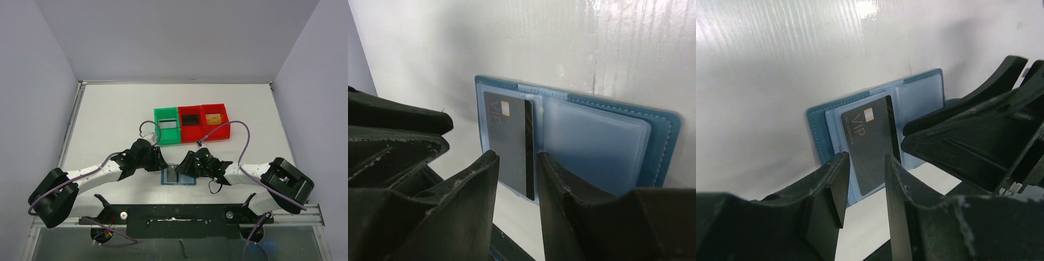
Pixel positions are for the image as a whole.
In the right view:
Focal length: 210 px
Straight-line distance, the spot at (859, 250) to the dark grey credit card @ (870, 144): 0.127 m.
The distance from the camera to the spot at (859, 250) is 0.236 m.
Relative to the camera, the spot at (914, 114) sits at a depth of 0.226 m.
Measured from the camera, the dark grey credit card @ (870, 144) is 0.201 m away.
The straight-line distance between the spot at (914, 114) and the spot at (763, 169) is 0.151 m.
